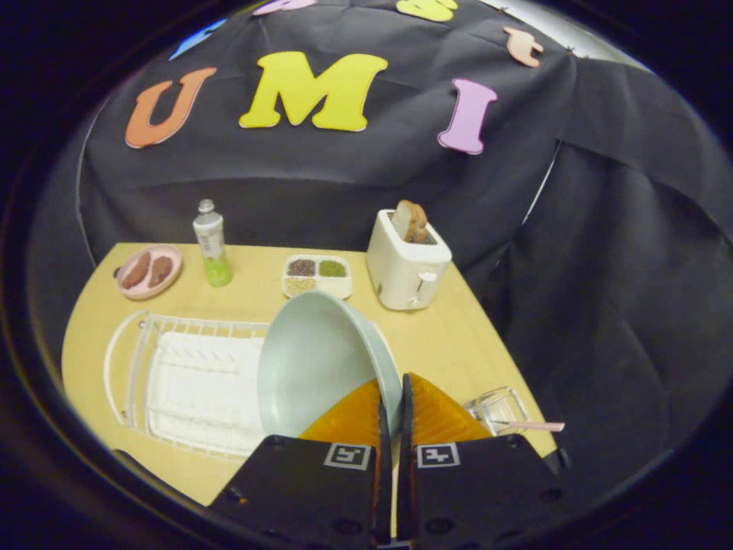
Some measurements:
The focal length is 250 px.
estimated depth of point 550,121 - 0.527 m
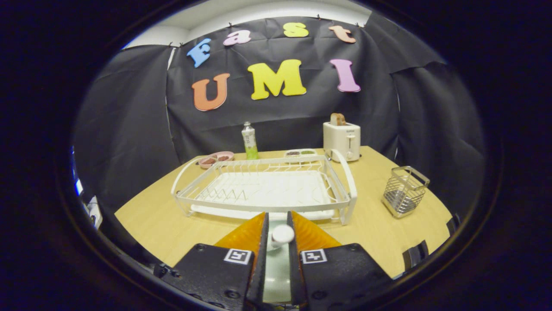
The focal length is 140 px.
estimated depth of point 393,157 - 0.792 m
